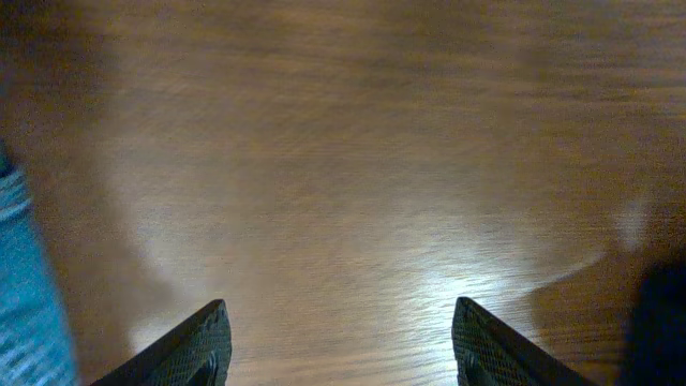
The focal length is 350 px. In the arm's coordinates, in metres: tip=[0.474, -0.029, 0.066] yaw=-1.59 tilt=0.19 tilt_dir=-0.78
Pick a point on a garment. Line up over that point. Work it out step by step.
Garment: at (36, 347)
Where the gripper would land: (321, 216)
Gap right in the picture ≈ -0.122 m
Gap up in the picture ≈ -0.045 m
Picture right, in the arm's axes = (cos(yaw), sin(yaw)) = (cos(-1.59), sin(-1.59)) = (-0.019, -1.000)
Picture up, in the arm's axes = (-sin(yaw), cos(yaw)) = (1.000, -0.019)
Move = gap right × picture right + gap up × picture up = -0.122 × (-0.019, -1.000) + (-0.045) × (1.000, -0.019) = (-0.043, 0.123) m
New position = tip + move = (0.474, -0.029) + (-0.043, 0.123) = (0.431, 0.094) m
Length of the move = √((-0.043)² + 0.123²) = 0.130 m
Lined up to begin with (within 0.02 m)? 0.130 ≥ 0.02, so no
